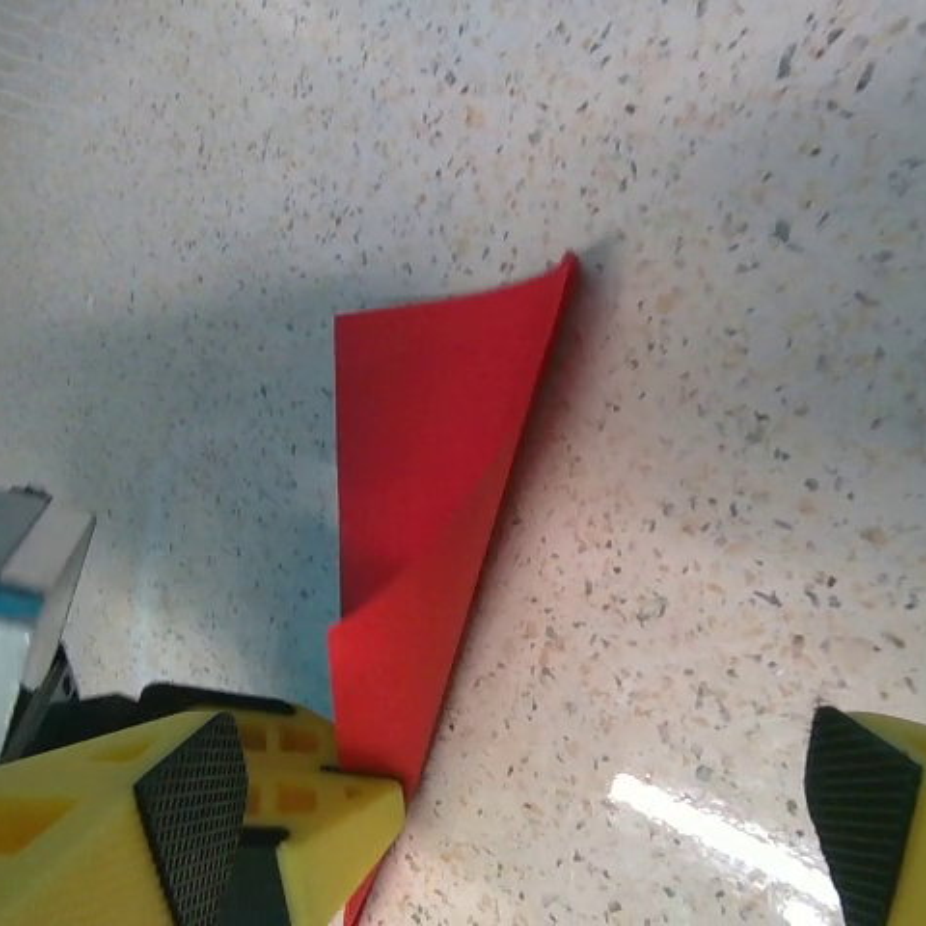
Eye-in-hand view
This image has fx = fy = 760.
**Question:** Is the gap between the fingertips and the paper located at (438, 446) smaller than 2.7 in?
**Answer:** No.

